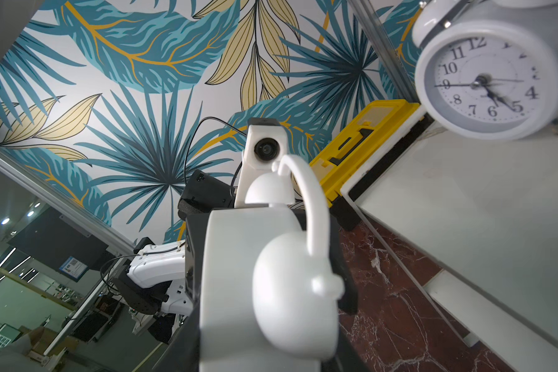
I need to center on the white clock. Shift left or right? right
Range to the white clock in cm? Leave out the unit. 13.4
